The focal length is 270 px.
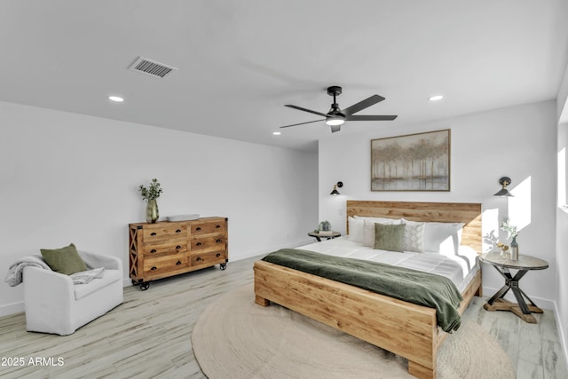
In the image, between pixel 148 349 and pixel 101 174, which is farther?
pixel 101 174

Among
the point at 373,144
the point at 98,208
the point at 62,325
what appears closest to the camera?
the point at 62,325

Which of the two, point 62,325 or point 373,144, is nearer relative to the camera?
point 62,325

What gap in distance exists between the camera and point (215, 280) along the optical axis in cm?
432

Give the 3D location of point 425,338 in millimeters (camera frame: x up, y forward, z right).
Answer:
(-1107, 1994, 1051)

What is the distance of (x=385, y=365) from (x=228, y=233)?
3877mm

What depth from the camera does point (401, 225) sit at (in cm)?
371

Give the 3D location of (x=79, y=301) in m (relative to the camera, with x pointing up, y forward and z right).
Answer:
(-1.16, 2.79, -2.12)

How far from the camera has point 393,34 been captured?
1.83 m

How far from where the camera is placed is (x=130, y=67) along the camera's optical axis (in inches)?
90.2

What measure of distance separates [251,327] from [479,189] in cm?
350

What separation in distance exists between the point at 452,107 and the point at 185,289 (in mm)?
4451

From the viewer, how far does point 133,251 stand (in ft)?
13.3

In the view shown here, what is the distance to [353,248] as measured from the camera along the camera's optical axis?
3.77 metres

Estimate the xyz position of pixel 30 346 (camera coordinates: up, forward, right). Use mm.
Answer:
(-1468, 2510, -2368)

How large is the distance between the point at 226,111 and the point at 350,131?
234cm

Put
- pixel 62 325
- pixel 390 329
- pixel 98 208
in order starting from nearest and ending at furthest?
pixel 390 329
pixel 62 325
pixel 98 208

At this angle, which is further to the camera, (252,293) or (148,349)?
(252,293)

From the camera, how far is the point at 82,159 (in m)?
3.78

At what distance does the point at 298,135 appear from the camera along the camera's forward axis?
5.08 meters

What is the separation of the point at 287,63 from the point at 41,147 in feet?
11.2

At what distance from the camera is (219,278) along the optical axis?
4457 millimetres

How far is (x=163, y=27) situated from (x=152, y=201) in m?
3.03
